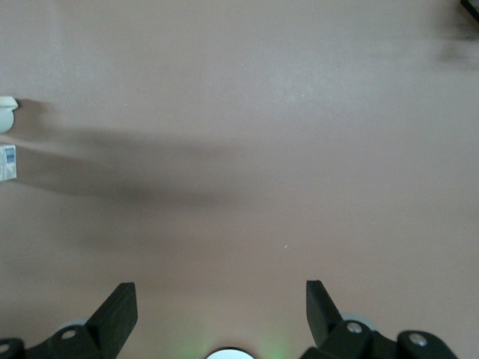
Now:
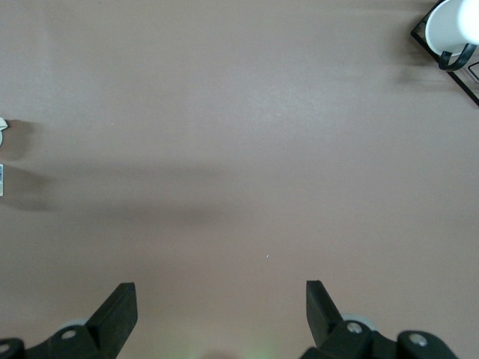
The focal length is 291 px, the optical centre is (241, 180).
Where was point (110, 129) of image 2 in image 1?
[123, 110]
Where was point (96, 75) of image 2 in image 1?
[108, 51]
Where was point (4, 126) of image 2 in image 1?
[15, 105]
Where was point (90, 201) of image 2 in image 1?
[103, 185]
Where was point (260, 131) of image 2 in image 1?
[283, 113]
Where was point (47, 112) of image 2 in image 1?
[58, 91]
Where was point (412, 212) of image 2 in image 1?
[445, 204]
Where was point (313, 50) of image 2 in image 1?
[345, 23]
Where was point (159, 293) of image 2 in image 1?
[173, 280]
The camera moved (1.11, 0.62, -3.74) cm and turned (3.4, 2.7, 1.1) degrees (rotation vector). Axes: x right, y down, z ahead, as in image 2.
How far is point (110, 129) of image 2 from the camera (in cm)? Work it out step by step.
Same point in image 1: (123, 110)
Lens distortion: small
Without the rotation = (123, 110) rotated by (-3.4, -2.7, -1.1) degrees = (107, 129)
Shift in x = 107 - 110 = -3 px, too small to triangulate
Depth by eye ≈ 59.8 cm
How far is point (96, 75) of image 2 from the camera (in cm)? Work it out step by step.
Same point in image 1: (108, 51)
Lens distortion: small
Without the rotation = (108, 51) rotated by (-3.4, -2.7, -1.1) degrees = (92, 71)
Shift in x = 92 - 96 = -4 px, too small to triangulate
Depth by eye ≈ 57.9 cm
